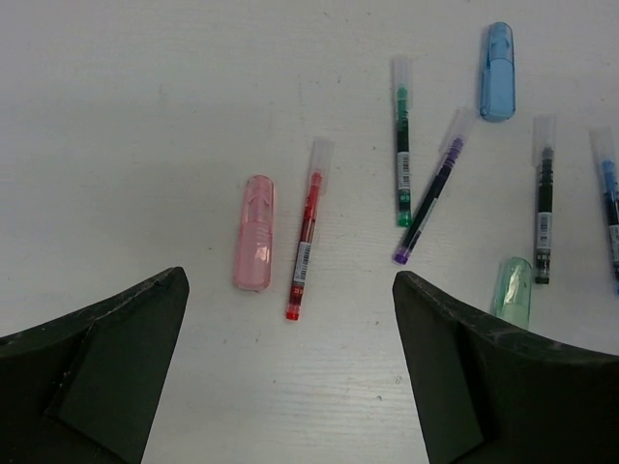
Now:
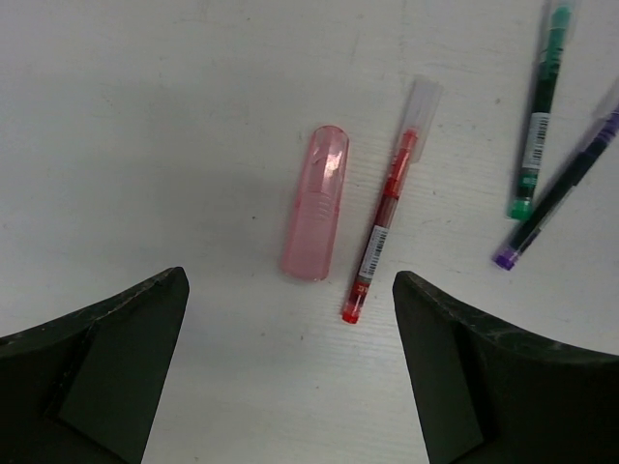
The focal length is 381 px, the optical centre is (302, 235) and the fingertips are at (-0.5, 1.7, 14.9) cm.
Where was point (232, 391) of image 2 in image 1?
[202, 394]
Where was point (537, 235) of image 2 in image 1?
[419, 235]
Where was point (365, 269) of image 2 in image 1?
[297, 275]
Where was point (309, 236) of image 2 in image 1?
[253, 255]
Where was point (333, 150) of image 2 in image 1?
[263, 191]
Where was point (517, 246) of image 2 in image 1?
[407, 245]
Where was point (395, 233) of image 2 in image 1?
[317, 247]
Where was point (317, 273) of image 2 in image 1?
[262, 281]
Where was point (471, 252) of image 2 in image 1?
[376, 255]
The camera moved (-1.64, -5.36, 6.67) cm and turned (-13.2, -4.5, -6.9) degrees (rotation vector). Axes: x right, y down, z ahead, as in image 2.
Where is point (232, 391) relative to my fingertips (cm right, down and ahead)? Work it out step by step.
Match in image 1: (202, 394)
Lens distortion: small
Corrected for the turn = (202, 394) rotated by (13.2, 4.5, 6.9) degrees = (227, 287)
Parallax in y = 287 − 391 = -104 px
Pixels from centre = 287 − 235 = 52 px
Depth = (focal length × move down − pixels from centre × move ahead) ÷ parallax = (381 × (-5.36) − 52 × 6.67) ÷ (-104) = (-2042.16 − 346.84) ÷ (-104) = -2389 ÷ (-104) = 23.0 cm
Right of the camera = (x − centre x) × depth ÷ focal length = (232 − 302) × 23.0 ÷ 381 = -4.2 cm
Down from the camera = (y − centre y) × depth ÷ focal length = (391 − 235) × 23.0 ÷ 381 = 9.4 cm
Offset = (right, down, depth) − fingertips = (-4.2, 9.4, 23.0) − (-0.5, 1.7, 14.9) = (-3.7, 7.7, 8.1) cm
Between the fingers? no
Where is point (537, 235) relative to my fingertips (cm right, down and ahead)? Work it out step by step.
Match in image 1: (419, 235)
Lens distortion: small
Corrected for the turn = (419, 235) rotated by (13.2, 4.5, 6.9) degrees = (460, 161)
Parallax in x = 460 − 537 = -77 px
Pixels from centre = 460 − 302 = 158 px
Depth = (focal length × move right − pixels from centre × move ahead) ÷ parallax = (381 × (-1.64) − 158 × 6.67) ÷ (-77) = (-624.84 − 1053.86) ÷ (-77) = -1678.7 ÷ (-77) = 21.8 cm
Right of the camera ≈ 13.6 cm
Down from the camera ≈ 0.0 cm
Offset = (right, down, depth) − fingertips = (13.6, 0.0, 21.8) − (-0.5, 1.7, 14.9) = (14.1, -1.7, 6.9) cm
Between the fingers? no
